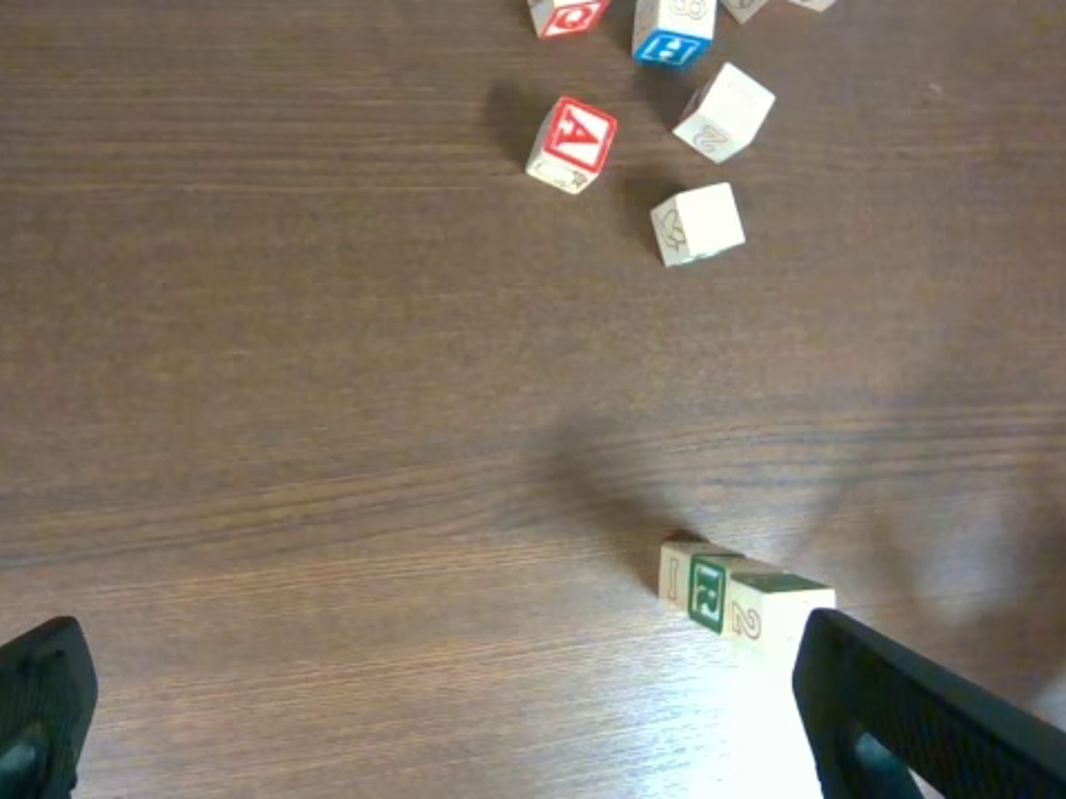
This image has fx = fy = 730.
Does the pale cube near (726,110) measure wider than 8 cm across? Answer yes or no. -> no
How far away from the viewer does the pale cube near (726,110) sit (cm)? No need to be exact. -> approx. 35 cm
